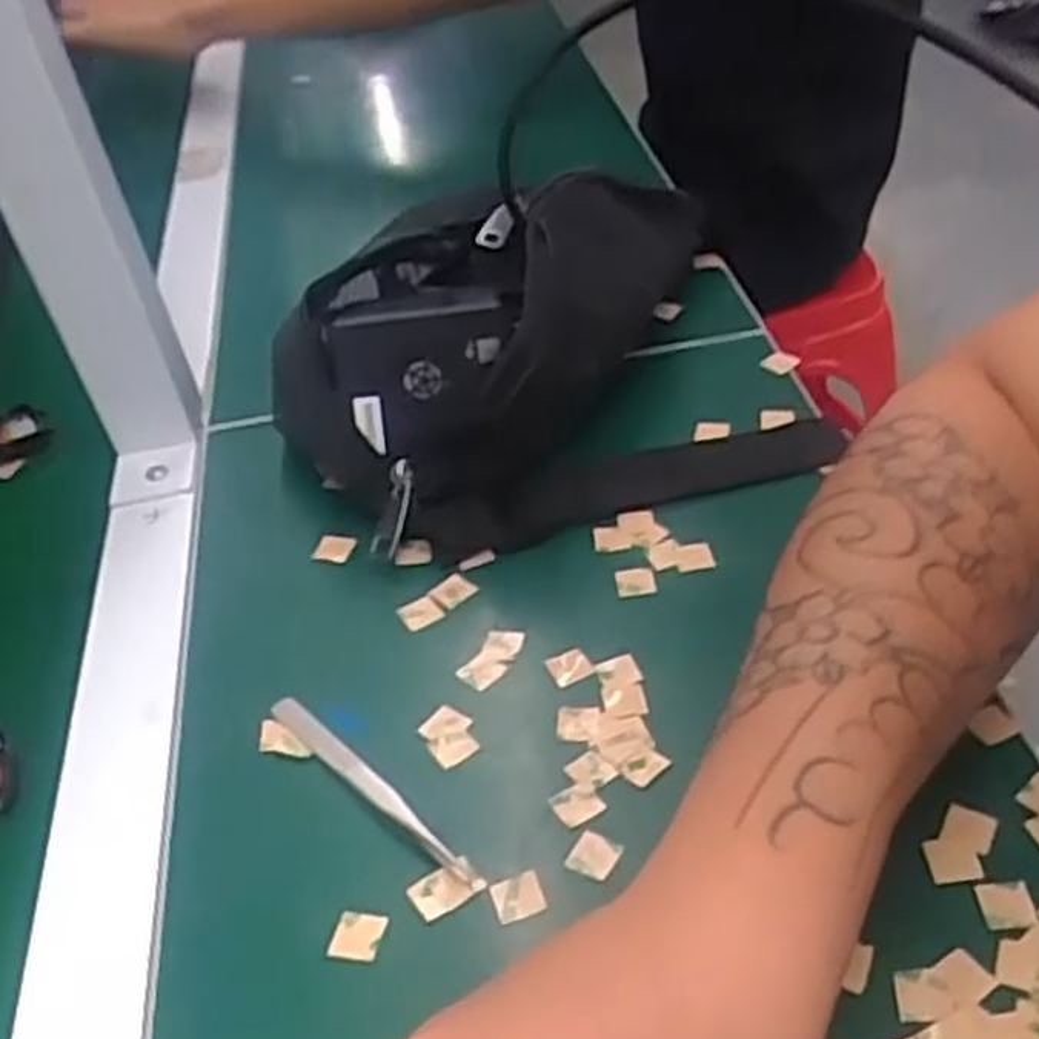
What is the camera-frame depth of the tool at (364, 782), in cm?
38.1
